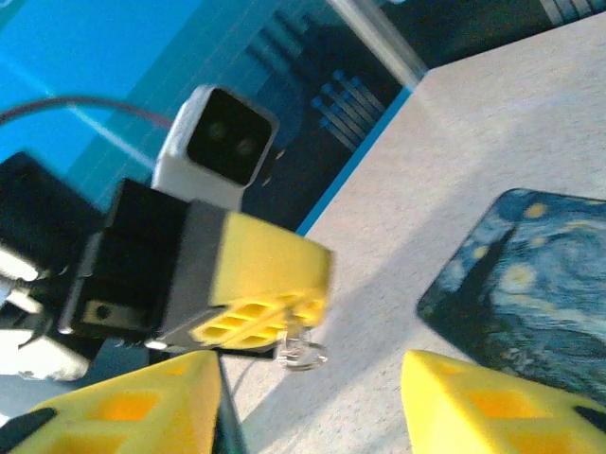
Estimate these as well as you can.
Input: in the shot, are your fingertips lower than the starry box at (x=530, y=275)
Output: Yes.
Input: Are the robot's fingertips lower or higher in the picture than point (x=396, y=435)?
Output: The robot's fingertips are higher in the picture.
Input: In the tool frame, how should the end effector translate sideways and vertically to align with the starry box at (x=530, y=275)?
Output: Aligning the claw with the starry box at (x=530, y=275) in gripper coordinates takes 14.2 centimeters to the right and 5.7 centimeters down.
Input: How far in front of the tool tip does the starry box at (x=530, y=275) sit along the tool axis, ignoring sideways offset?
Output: About 13.0 centimeters along the axis.
